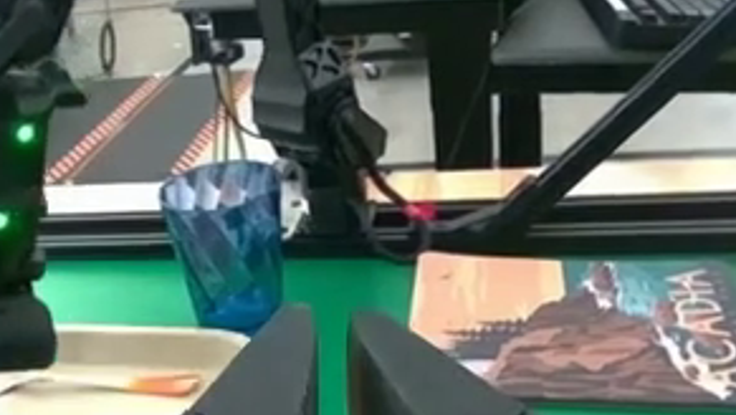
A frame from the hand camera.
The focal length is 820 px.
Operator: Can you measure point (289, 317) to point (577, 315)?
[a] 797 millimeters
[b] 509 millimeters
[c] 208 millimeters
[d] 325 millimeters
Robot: [b] 509 millimeters
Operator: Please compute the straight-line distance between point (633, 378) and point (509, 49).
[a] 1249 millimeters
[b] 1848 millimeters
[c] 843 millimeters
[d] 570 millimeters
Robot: [d] 570 millimeters
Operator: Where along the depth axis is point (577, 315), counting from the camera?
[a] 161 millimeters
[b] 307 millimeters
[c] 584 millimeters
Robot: [c] 584 millimeters
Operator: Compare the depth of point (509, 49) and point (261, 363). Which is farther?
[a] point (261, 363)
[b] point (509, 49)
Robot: [b] point (509, 49)
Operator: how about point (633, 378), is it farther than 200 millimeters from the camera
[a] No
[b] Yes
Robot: [b] Yes
